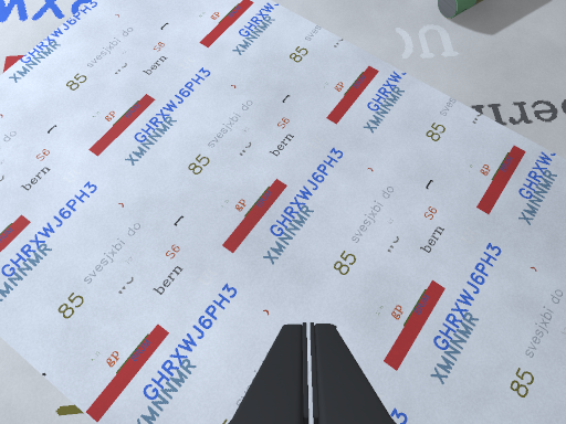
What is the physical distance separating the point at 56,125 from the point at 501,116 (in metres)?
0.217

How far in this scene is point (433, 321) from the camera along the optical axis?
0.178 metres

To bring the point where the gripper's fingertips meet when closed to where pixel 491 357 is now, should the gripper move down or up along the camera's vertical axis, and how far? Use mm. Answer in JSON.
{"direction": "down", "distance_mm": 28}

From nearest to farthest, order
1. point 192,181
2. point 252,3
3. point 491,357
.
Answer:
1. point 491,357
2. point 192,181
3. point 252,3

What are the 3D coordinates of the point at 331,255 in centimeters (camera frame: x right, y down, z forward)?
(2.1, 1.9, 18.9)

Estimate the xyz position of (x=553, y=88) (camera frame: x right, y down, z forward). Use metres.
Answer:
(0.137, -0.063, 0.223)

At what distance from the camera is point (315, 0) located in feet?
0.807

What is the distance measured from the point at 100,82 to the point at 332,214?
136 mm

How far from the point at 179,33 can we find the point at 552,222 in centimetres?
20.6

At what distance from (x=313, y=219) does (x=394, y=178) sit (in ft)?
0.141

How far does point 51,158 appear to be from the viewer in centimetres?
20.6

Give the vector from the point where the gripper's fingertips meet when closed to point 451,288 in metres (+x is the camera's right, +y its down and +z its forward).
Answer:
(0.064, 0.003, 0.076)

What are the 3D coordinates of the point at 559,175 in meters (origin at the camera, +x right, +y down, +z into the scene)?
(0.128, -0.017, 0.204)

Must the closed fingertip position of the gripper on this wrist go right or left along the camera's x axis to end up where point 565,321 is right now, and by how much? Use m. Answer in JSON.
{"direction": "right", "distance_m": 0.108}

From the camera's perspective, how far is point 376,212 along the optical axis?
19.6 cm

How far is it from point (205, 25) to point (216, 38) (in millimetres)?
11

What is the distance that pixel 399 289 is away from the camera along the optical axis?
0.183 metres

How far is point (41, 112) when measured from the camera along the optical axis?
21.6 cm

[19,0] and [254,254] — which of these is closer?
[254,254]

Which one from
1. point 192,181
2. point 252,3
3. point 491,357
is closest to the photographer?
point 491,357

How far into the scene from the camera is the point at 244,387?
168mm

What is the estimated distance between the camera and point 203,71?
0.226 m

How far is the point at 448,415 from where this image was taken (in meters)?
0.165

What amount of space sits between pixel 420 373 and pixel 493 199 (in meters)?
0.085

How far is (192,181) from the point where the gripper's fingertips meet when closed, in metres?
0.115

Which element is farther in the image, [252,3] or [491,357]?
[252,3]

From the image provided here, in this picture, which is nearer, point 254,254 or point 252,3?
point 254,254
